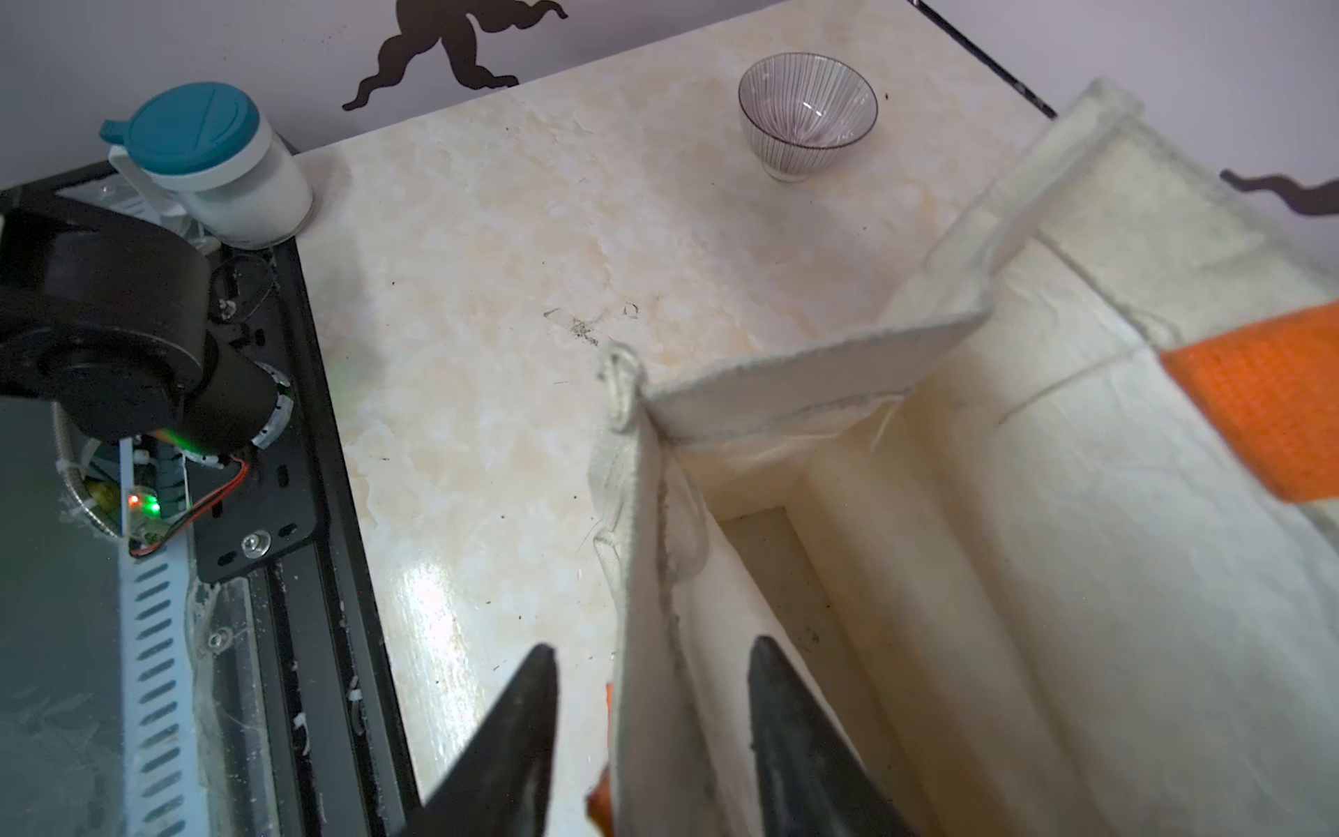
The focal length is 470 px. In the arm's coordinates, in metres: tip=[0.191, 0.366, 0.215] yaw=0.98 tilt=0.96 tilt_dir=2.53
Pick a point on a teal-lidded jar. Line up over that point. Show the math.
Teal-lidded jar: at (218, 167)
Where the gripper would land: (645, 674)
Gap right in the image ≈ -0.303 m
Gap up in the image ≈ 0.288 m
Image right, in the arm's axes = (cos(yaw), sin(yaw)) = (cos(0.98), sin(0.98)) = (0.557, 0.830)
Image up, in the arm's axes = (-sin(yaw), cos(yaw)) = (-0.830, 0.557)
Move = gap right × image right + gap up × image up = -0.303 × (0.557, 0.830) + 0.288 × (-0.830, 0.557) = (-0.408, -0.091) m
New position = tip + move = (0.191, 0.366) + (-0.408, -0.091) = (-0.217, 0.275) m
Length of the move = √((-0.408)² + (-0.091)²) = 0.418 m
Already lined up (within 0.02 m)? 0.418 ≥ 0.02, so no
